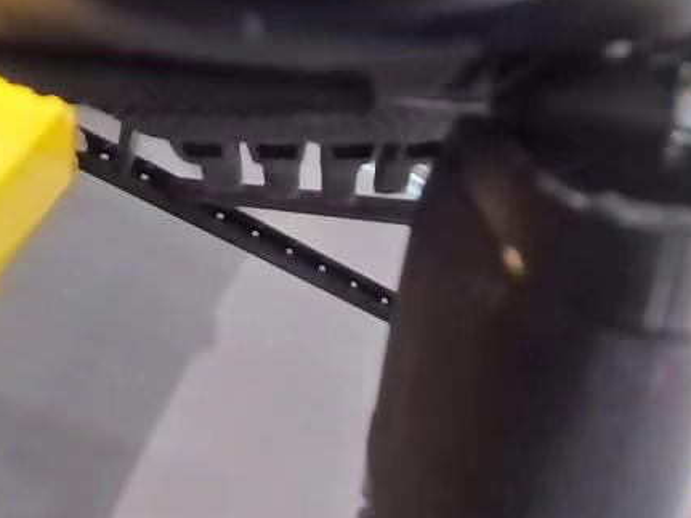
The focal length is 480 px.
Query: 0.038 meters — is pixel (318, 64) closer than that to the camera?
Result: nope
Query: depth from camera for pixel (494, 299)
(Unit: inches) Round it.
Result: about 2 inches
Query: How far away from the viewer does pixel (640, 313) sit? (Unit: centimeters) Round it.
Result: about 5 centimeters
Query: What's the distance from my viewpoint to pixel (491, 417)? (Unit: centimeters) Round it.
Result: about 6 centimeters
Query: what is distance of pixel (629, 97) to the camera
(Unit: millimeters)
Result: about 51 millimeters
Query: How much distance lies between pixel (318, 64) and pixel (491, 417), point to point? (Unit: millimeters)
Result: about 43 millimeters
